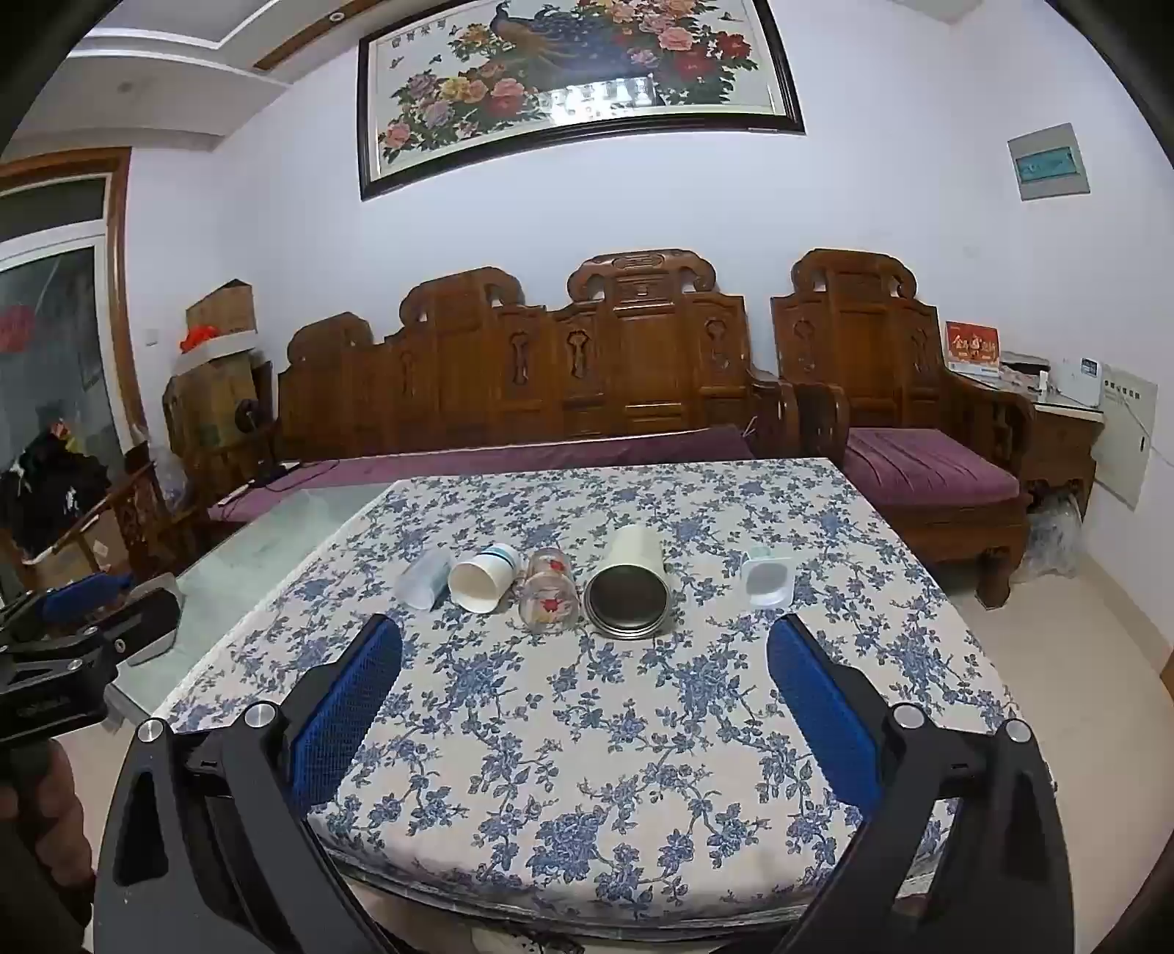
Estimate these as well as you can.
If a scanner moves across this frame right to left, which of the small white cup @ (767, 579) or the white paper cup @ (483, 577) gets scanned earlier?
=> the small white cup
Using only one horizontal arrow key, which one, right or left, walks a crosshair from the white paper cup @ (483, 577) onto the small white cup @ (767, 579)?
=> right
